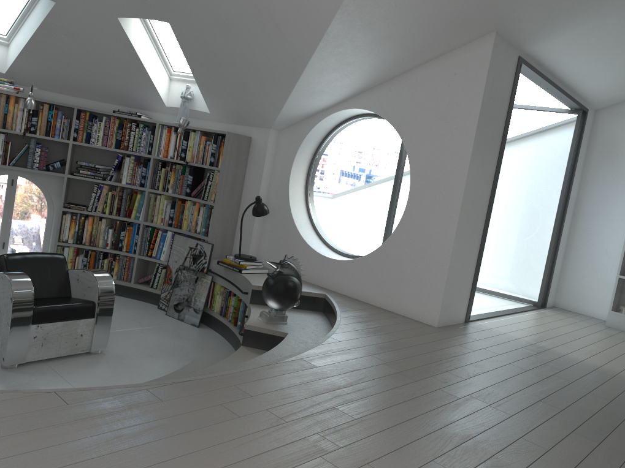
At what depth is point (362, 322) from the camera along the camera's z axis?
426cm

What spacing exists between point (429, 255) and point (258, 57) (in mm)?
2275

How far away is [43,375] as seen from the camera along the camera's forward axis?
12.9 ft

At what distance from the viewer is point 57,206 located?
6384 mm

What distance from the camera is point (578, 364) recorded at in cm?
417

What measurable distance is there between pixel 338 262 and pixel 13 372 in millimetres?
2829

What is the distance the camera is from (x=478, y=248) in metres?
4.85

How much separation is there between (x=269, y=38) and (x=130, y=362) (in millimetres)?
2876

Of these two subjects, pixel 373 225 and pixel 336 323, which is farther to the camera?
pixel 373 225

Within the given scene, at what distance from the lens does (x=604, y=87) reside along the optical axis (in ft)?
19.2

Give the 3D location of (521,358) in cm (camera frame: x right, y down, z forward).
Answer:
(155, 92, 405)

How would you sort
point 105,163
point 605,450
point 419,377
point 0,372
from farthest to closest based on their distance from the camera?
point 105,163, point 0,372, point 419,377, point 605,450

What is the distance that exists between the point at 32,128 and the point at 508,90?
4.88m

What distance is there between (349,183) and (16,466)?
1348 inches

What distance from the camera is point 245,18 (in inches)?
172

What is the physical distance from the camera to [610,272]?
21.0 feet

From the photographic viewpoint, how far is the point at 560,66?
5.15 m

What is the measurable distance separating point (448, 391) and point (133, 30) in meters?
4.56

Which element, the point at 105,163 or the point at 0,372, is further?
the point at 105,163

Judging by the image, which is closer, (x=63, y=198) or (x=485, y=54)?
(x=485, y=54)

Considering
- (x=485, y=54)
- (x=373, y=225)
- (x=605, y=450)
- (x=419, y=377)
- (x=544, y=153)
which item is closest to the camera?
(x=605, y=450)

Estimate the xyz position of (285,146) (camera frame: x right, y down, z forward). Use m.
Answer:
(-0.29, -0.93, 5.78)

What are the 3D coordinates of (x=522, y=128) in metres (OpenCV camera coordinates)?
(14.82, -7.41, 38.11)
